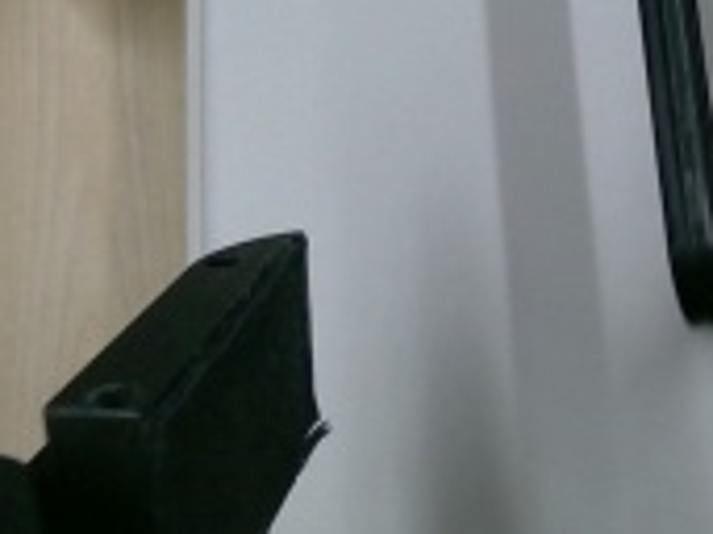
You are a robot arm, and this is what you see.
**How far does the spot at pixel (202,294) sit from the spot at pixel (539,106)?
1. 7.9 cm
2. 5.0 cm
3. 3.2 cm**
1.

**The spot at pixel (539,106) is how far from the camera?
1. 20.5 cm
2. 10.3 cm
3. 14.5 cm
4. 7.3 cm**
3.

**Give me the depth of the spot at pixel (481,227).
1. 20.7 cm
2. 30.1 cm
3. 14.3 cm
4. 43.8 cm**
3.

**What's the depth of the spot at pixel (243,14) in this frame?
1. 15.4 cm
2. 32.6 cm**
1.

**What depth would a depth sensor at the camera report for the spot at pixel (202,294)?
1. 8.6 cm
2. 5.0 cm**
1.

**i need the depth for the spot at pixel (635,502)
1. 13.4 cm
2. 8.1 cm
3. 22.1 cm**
1.

